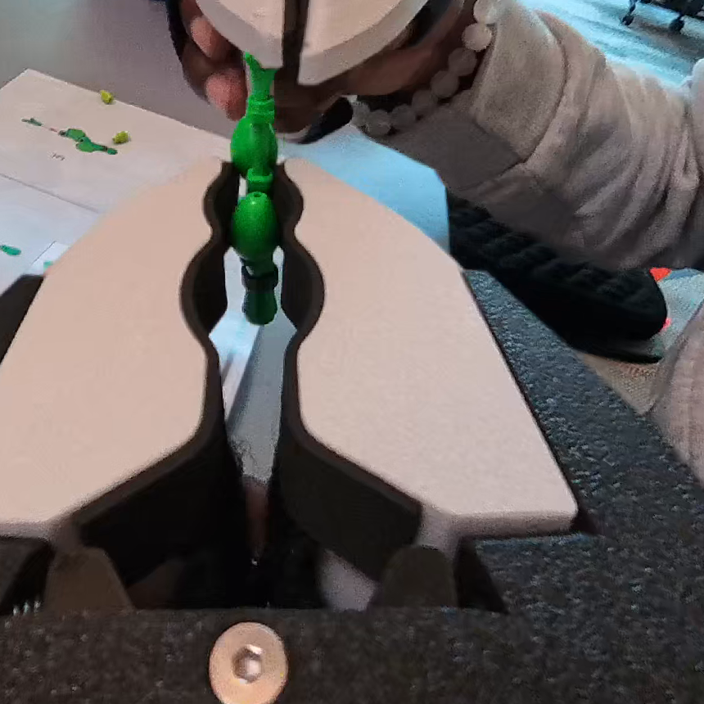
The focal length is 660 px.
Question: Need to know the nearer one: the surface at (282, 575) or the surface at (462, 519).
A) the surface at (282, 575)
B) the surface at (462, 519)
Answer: B)

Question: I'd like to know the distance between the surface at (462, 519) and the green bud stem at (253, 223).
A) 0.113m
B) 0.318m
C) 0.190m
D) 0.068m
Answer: D)

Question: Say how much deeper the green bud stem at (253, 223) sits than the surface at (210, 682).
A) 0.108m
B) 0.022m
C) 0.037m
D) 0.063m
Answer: D)

